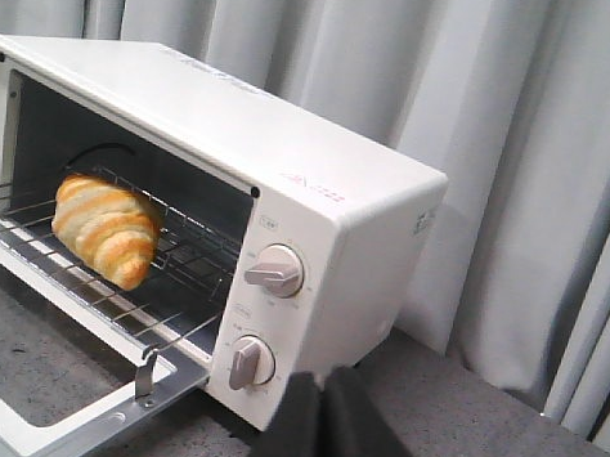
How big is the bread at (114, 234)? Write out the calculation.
Physical span: about 8.7 cm
Endpoints: (56, 209), (153, 251)
Span in pixels = sqrt((153 - 56)^2 + (251 - 209)^2) = 106 px
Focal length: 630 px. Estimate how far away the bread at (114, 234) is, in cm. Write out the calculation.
Distance = focal length * physical span / span in pixels = 630 * 8.7 / 106 = 51.7 cm
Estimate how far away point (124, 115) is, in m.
0.462
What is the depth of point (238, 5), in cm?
72.7
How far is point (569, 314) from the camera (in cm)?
63.9
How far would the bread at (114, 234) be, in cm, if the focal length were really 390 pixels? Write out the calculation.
Distance = focal length * physical span / span in pixels = 390 * 8.7 / 106 = 32.0 cm
